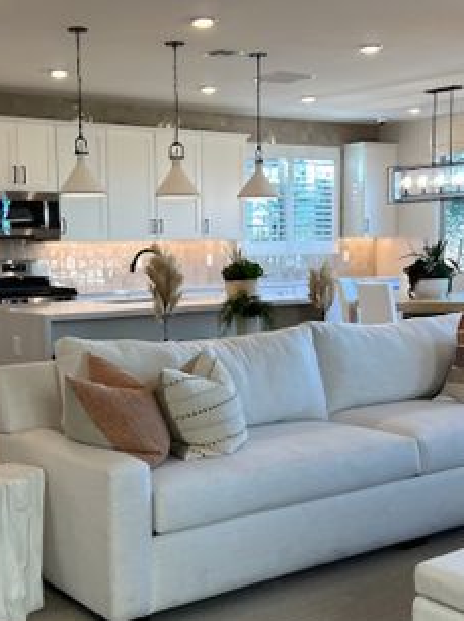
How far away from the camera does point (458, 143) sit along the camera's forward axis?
10.3m

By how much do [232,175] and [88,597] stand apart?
23.3 ft

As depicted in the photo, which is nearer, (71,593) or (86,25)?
(71,593)

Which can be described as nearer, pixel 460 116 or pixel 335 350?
pixel 335 350

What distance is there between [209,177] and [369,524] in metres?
6.35

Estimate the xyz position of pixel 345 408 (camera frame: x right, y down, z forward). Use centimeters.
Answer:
(56, 49, 445)

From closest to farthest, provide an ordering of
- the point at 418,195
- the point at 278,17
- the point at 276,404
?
the point at 276,404 → the point at 278,17 → the point at 418,195

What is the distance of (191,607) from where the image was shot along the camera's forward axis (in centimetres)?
332

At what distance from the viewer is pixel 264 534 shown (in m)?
3.37

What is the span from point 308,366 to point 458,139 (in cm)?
665

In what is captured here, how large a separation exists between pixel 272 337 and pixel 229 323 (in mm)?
1842

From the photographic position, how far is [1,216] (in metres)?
8.11

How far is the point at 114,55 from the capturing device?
22.8 ft

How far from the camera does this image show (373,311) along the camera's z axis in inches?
302

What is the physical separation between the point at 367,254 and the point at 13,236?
4.88 m

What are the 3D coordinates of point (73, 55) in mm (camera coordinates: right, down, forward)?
(-1216, -1948, 6904)

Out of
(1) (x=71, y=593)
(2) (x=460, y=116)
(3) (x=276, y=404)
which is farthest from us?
(2) (x=460, y=116)

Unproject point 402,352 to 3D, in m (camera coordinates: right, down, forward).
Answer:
(0.88, 0.22, 4.73)

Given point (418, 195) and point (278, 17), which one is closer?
point (278, 17)

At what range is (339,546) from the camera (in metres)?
3.63

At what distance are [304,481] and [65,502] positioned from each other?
93 centimetres

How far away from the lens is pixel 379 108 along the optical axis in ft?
33.1

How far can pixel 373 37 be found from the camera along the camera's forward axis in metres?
6.63
